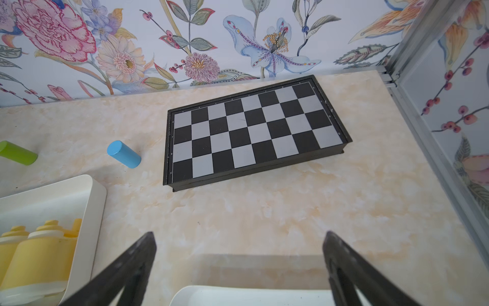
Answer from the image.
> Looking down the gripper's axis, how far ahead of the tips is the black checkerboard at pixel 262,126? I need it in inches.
9.3 in.
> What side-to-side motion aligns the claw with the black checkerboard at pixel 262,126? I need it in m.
Right: 0.040 m.
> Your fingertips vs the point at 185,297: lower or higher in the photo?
Higher.
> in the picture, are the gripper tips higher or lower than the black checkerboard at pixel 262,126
Lower.
